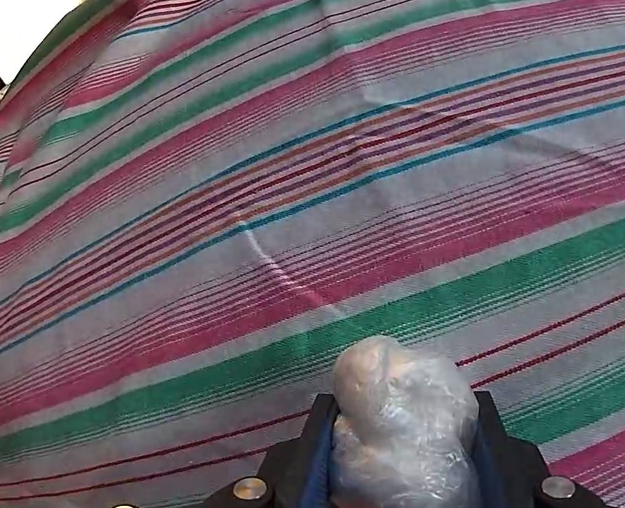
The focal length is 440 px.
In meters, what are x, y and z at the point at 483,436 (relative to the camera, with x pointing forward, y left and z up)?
(0.084, -0.037, -0.040)

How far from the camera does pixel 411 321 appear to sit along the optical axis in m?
0.13

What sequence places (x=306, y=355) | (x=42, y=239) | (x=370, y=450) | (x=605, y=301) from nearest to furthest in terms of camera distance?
(x=370, y=450) < (x=605, y=301) < (x=306, y=355) < (x=42, y=239)

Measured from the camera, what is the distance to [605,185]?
12.3cm

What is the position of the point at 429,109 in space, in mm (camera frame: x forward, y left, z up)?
(159, -44, 57)

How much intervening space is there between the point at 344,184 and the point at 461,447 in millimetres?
102

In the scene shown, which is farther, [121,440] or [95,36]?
[95,36]

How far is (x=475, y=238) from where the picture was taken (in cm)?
13.2

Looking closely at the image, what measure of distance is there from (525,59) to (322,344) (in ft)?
0.46

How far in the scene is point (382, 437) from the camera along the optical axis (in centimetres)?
8.6

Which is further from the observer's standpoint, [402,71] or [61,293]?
[61,293]

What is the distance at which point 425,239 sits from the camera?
13.8 cm

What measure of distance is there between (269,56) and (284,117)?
1.93 inches

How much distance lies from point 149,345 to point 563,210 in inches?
6.24

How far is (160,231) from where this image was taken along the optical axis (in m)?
0.18

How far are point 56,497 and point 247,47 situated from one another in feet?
0.78

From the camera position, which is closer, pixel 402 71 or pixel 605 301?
pixel 605 301

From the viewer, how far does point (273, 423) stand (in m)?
0.13

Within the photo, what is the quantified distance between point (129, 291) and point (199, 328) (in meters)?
0.04

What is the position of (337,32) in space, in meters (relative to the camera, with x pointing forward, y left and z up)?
(0.194, -0.008, 0.109)

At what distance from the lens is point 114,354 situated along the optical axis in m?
0.17

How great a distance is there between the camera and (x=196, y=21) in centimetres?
24.4

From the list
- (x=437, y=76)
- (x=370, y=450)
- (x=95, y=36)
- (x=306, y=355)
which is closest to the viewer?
(x=370, y=450)
